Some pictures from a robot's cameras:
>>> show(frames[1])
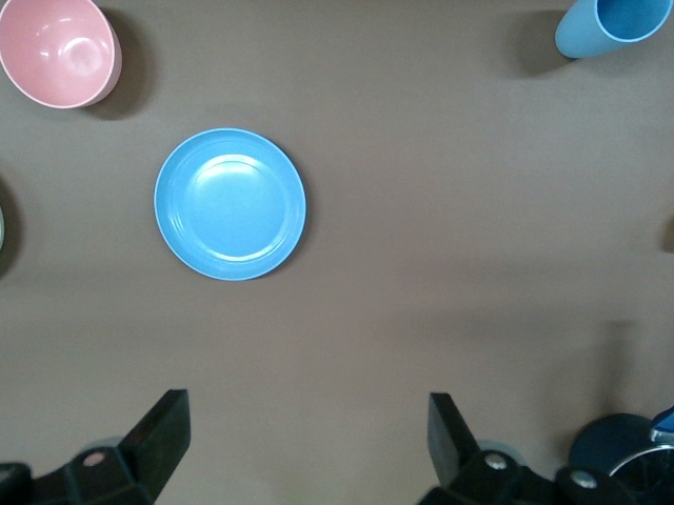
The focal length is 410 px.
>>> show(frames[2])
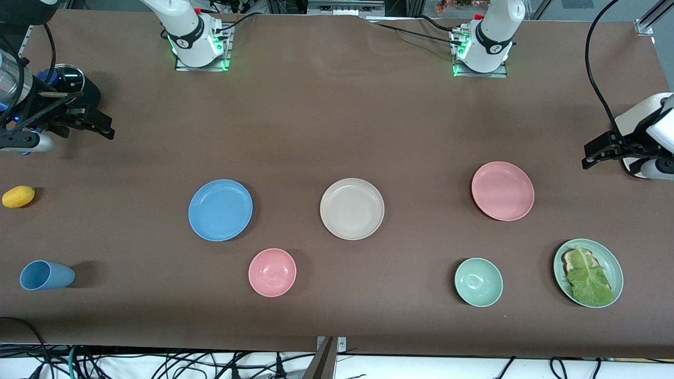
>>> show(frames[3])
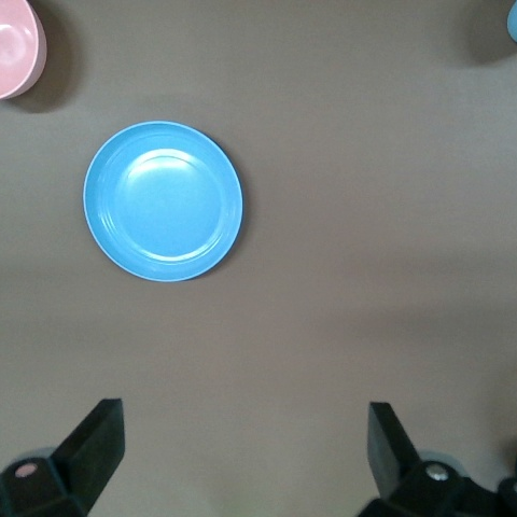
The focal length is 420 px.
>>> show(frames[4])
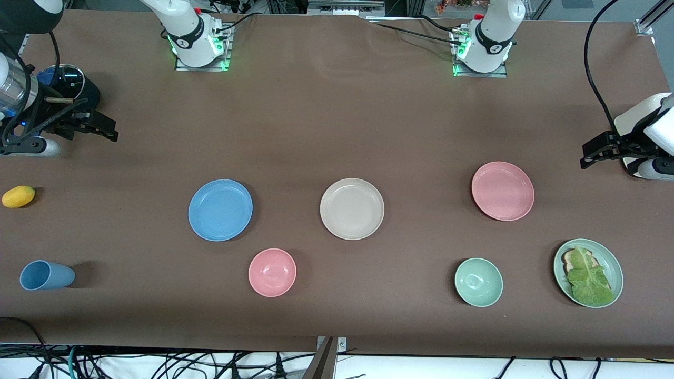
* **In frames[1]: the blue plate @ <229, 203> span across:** 20.2cm
